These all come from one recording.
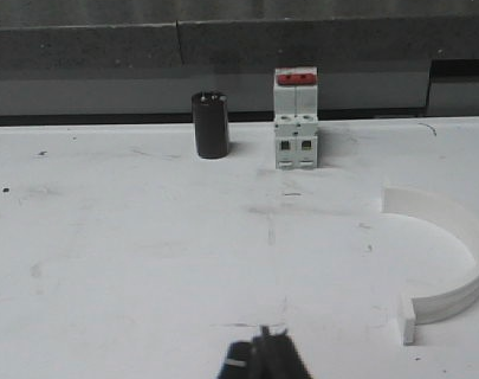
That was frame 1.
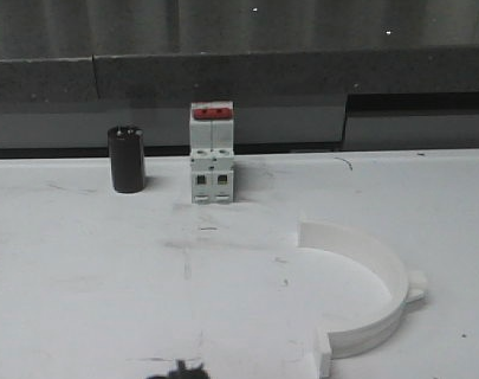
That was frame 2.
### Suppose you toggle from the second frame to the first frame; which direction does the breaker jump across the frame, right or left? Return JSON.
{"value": "right"}

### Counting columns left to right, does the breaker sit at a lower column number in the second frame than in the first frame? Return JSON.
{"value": "yes"}

